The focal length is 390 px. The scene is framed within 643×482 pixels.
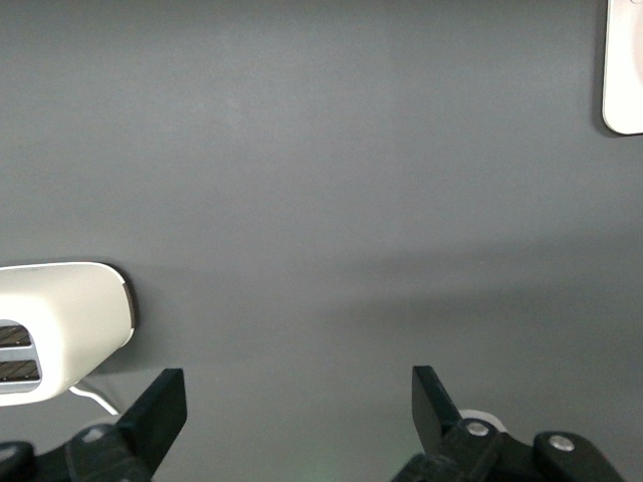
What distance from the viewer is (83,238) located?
56.3cm

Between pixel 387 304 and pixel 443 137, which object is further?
pixel 387 304

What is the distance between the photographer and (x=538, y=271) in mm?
557

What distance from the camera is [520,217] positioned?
54.1 centimetres

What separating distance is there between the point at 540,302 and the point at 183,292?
0.526 meters

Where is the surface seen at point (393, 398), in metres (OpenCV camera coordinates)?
(0.107, 0.239, 0.606)

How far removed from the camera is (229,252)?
562 millimetres

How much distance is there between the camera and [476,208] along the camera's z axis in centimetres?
54.0

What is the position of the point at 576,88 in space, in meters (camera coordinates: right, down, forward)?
(0.328, -0.204, 0.503)

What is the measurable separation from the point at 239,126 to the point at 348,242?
0.714 feet

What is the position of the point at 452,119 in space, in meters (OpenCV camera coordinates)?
(0.170, -0.167, 0.515)

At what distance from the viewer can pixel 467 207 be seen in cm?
54.0

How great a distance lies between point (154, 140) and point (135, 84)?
0.244 feet

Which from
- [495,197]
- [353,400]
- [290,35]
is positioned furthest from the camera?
[353,400]

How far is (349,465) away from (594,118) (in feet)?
2.062

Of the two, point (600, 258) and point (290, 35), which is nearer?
point (290, 35)

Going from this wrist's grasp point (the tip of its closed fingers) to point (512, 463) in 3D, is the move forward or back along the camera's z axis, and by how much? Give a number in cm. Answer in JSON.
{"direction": "back", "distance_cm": 6.5}

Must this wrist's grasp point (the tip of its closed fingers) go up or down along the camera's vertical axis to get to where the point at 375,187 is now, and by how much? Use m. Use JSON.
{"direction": "up", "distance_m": 0.142}

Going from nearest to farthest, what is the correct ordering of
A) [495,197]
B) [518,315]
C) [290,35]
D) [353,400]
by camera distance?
[290,35] → [495,197] → [518,315] → [353,400]

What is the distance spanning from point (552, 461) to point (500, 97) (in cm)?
51.5

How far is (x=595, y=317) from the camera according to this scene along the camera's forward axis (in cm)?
56.9

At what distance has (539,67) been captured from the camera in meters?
0.499

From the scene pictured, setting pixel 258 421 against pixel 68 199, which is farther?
pixel 258 421

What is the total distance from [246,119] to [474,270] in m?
0.382

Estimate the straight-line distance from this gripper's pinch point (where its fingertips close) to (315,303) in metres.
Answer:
0.412

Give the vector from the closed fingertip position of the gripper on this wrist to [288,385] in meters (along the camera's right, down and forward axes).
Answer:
(-0.045, 0.156, 0.441)

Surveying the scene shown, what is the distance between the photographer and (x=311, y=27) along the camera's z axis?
495 mm
